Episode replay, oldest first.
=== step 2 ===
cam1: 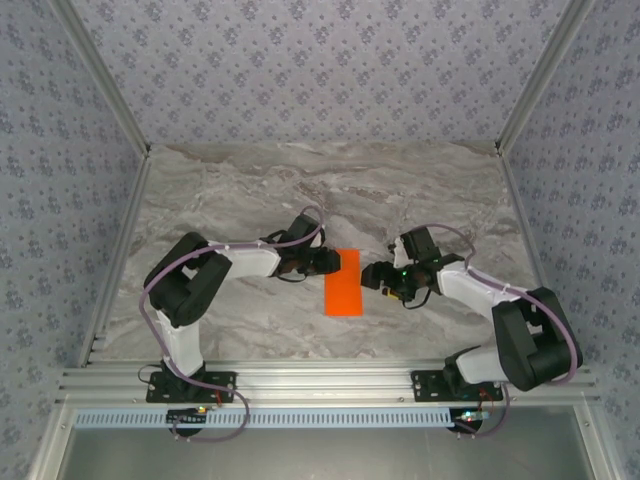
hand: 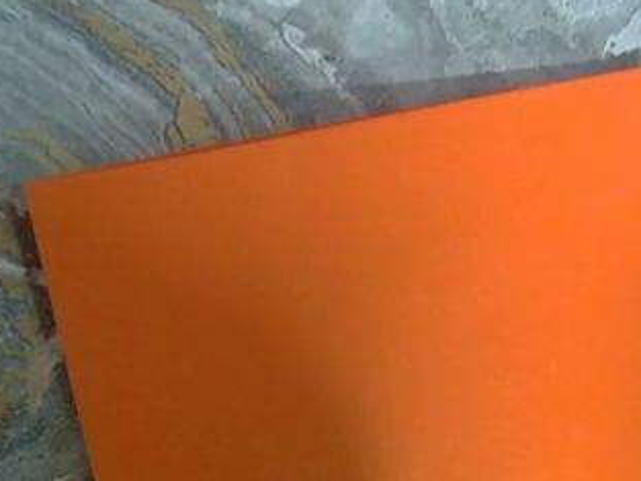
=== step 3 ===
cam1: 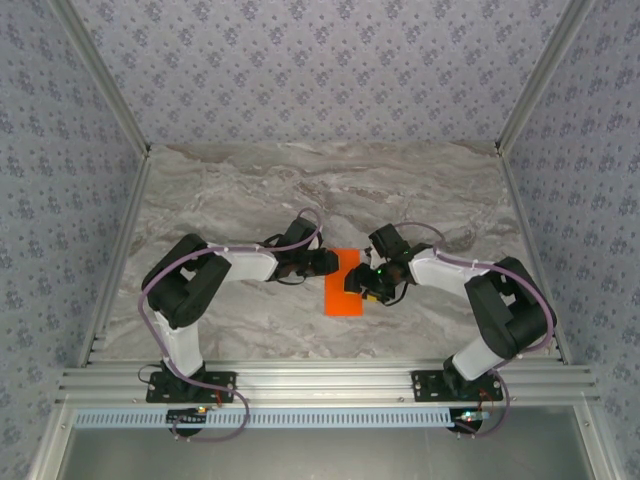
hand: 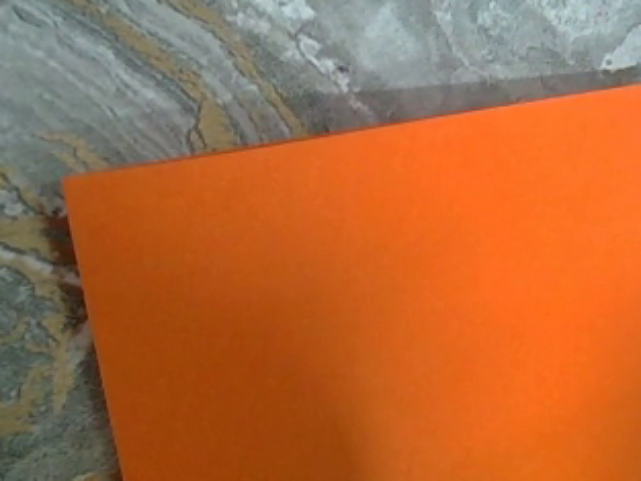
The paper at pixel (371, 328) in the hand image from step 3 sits 10 cm from the camera.
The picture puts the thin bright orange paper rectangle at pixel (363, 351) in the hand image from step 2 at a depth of 10 cm.
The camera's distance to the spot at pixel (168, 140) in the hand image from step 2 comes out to 9 cm.
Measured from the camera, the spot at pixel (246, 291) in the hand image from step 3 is 9 cm away.
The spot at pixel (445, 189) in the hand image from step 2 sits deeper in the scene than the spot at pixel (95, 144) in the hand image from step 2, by 2 cm.
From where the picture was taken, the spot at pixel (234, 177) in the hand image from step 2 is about 9 cm away.
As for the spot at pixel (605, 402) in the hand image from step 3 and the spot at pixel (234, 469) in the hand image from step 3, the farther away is the spot at pixel (605, 402) in the hand image from step 3.
